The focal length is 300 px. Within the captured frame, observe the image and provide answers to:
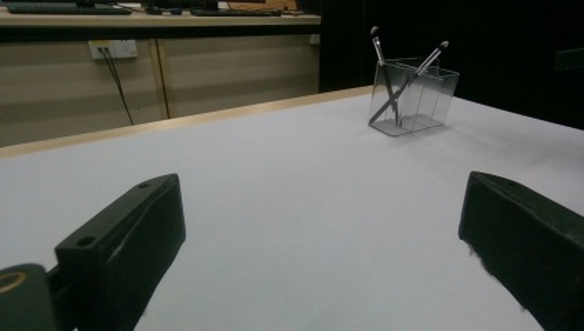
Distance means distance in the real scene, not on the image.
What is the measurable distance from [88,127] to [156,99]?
12.20 inches

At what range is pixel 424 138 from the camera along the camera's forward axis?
1.473 ft

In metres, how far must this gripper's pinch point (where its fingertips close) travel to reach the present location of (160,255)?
0.06

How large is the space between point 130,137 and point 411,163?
14.73 inches

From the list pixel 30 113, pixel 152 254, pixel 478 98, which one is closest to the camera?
pixel 152 254

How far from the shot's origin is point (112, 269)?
0.06 metres

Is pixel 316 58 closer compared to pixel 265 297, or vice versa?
pixel 265 297

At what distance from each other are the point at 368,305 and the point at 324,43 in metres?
1.41

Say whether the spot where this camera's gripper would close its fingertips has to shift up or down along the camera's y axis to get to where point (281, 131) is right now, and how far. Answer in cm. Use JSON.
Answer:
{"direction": "up", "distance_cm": 5.9}

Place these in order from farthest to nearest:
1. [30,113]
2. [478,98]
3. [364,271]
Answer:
[30,113] > [478,98] > [364,271]

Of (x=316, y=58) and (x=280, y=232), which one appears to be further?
(x=316, y=58)

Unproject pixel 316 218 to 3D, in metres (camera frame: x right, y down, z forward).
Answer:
(0.022, 0.048, 0.276)

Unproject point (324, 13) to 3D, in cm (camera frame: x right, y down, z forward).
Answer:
(14.5, -69.8, 135.8)

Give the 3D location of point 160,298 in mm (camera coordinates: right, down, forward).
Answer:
(-87, 87, 196)

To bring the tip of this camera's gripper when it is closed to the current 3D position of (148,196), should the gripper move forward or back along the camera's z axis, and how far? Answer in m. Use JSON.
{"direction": "back", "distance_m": 0.035}

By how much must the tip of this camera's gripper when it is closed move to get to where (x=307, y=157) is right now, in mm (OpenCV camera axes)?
(10, -18, 264)

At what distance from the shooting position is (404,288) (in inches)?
8.35

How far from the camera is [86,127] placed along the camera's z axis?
4.240 feet

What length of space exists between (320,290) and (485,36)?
39.57 inches

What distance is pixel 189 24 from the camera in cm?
103.6

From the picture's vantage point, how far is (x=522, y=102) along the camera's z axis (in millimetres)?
844

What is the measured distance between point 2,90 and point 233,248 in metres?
1.37

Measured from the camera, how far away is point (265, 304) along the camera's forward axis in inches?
7.76

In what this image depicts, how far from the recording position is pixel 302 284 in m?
0.21

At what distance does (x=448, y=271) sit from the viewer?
228 millimetres

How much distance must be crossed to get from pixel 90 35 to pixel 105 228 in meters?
1.09

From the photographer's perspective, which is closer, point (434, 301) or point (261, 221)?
point (434, 301)
